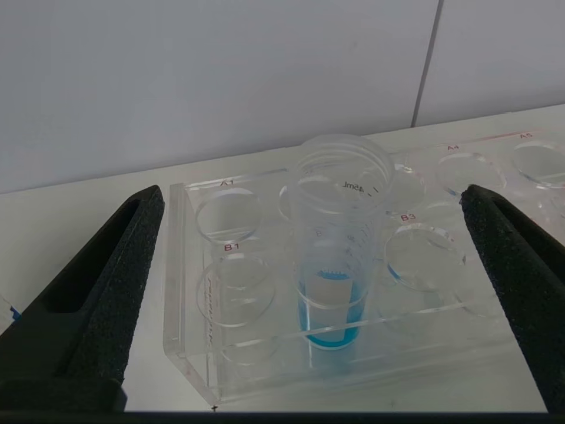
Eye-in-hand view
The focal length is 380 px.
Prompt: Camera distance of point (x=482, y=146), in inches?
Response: 7.3 inches

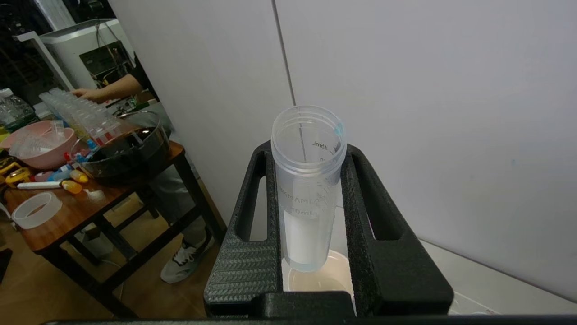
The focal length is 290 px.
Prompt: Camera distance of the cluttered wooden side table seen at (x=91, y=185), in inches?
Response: 30.4 inches

